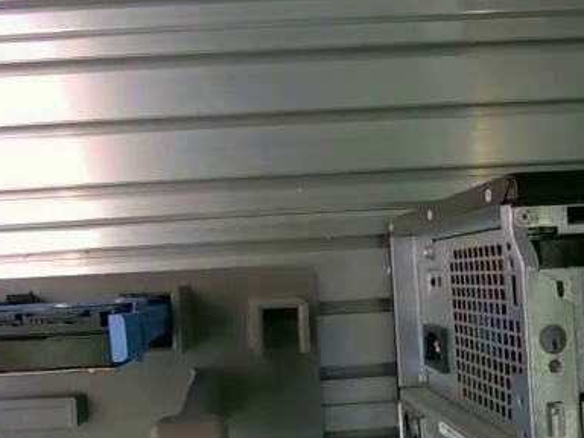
<question>the depth at point column 206, row 250?</question>
<answer>14.4 inches</answer>
<question>Straight-line distance, point column 460, row 122 to point column 195, row 212?</question>
<answer>6.9 inches</answer>
<question>What distance separates point column 443, row 148 from point column 206, row 250?</question>
<answer>6.3 inches</answer>
<question>how far point column 561, row 315 from point column 466, row 81</question>
<answer>8.8 inches</answer>
<question>If I'm looking through this camera, how far away is point column 561, row 315?</question>
<answer>8.1 inches</answer>
